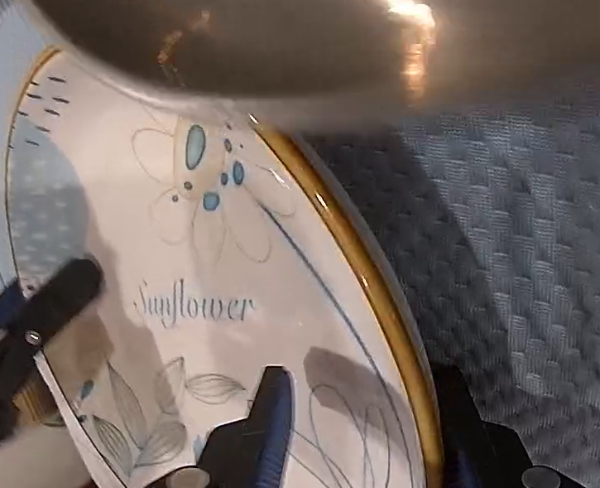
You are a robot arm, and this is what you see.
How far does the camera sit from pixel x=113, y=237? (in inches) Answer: 6.9 in.
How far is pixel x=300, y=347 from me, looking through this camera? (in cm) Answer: 12.7 cm.
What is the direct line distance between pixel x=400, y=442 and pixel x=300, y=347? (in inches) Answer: 1.5 in.
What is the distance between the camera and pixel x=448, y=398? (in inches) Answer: 3.7 in.
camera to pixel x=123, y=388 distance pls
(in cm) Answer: 19.0 cm.
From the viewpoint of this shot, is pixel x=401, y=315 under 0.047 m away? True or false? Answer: False.
